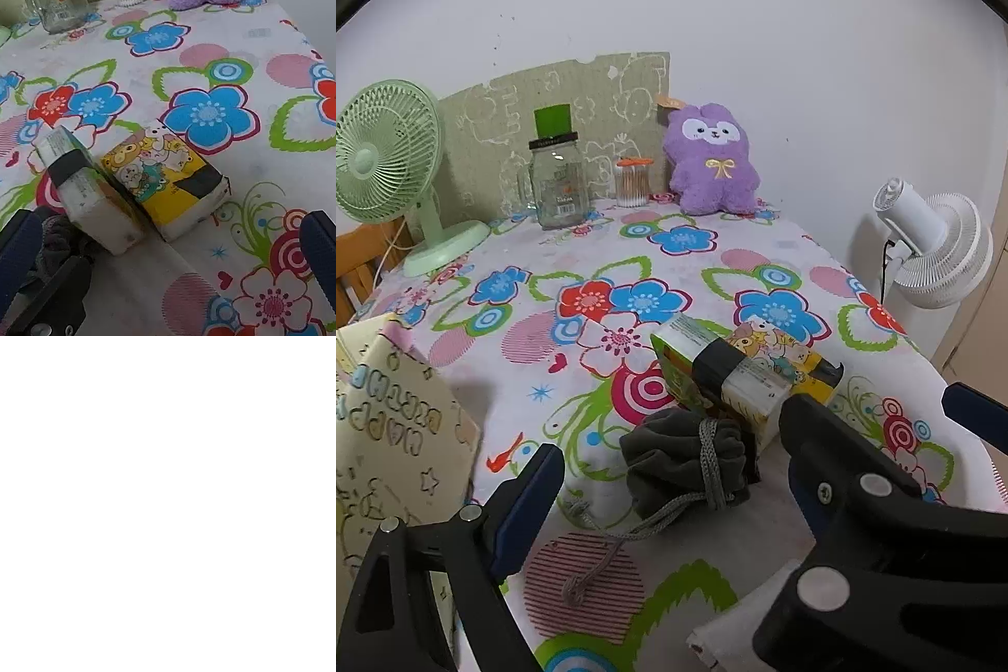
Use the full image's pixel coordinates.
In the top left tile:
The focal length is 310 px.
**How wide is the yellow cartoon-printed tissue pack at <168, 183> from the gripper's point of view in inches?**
1.8 inches

